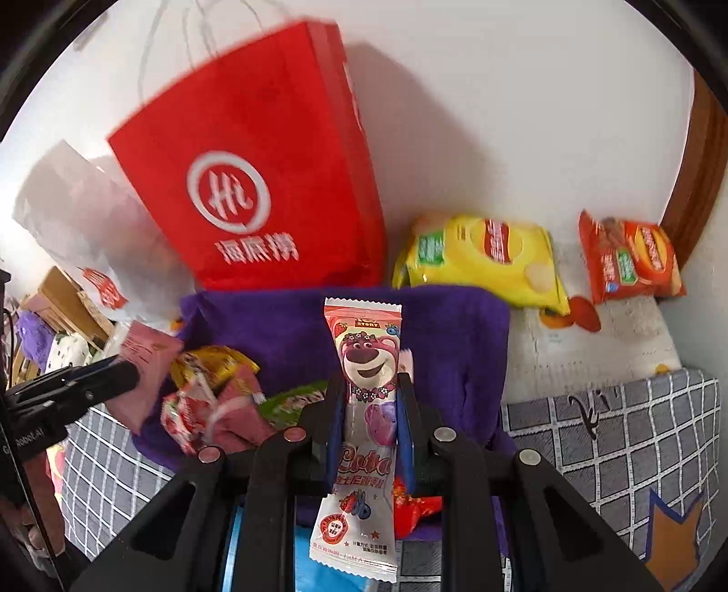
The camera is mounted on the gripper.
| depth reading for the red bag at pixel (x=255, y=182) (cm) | 19.4 |
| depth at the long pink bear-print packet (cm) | 11.2 |
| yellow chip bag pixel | (x=482, y=260) |
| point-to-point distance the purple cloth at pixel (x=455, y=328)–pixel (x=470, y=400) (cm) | 6.9 |
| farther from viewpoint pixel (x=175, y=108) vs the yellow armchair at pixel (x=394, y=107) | no yellow armchair in view |
